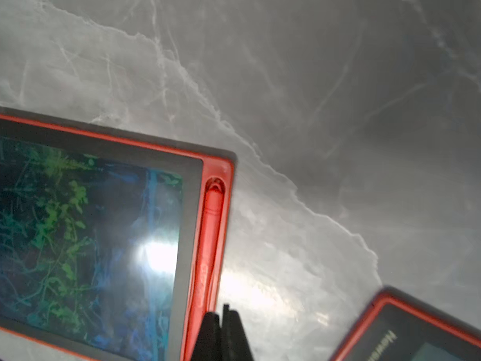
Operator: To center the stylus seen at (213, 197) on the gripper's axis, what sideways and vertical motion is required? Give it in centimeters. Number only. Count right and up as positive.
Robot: [0.3, 2.0]
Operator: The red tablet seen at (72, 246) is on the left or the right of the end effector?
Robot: left
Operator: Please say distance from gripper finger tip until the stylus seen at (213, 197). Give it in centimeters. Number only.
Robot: 5.7
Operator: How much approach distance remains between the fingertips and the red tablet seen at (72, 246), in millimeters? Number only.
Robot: 61
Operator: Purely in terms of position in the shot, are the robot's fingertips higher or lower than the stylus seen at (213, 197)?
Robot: lower
